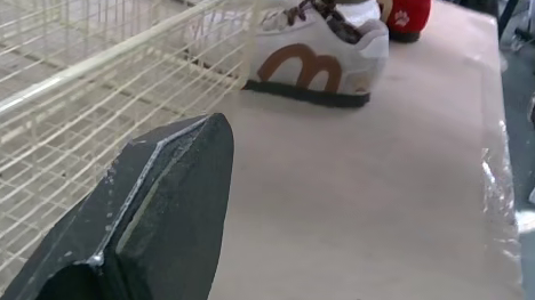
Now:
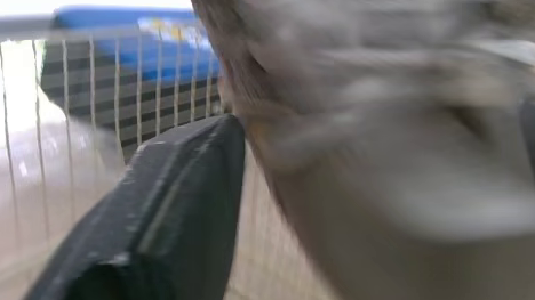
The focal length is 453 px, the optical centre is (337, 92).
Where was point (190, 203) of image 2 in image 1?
on the gripper
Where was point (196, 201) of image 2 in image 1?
on the gripper
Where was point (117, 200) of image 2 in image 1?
on the gripper
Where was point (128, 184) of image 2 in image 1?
on the gripper
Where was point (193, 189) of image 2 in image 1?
on the gripper
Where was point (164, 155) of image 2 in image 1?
on the gripper
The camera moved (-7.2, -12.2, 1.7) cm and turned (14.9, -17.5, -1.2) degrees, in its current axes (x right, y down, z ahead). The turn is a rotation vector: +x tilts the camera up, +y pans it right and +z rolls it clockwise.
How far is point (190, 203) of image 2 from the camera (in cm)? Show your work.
Match in image 1: it moves with the camera, so can't triangulate
Estimated depth ≈ 6.8 cm
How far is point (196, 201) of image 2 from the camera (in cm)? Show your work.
Match in image 1: it moves with the camera, so can't triangulate
Estimated depth ≈ 6.9 cm
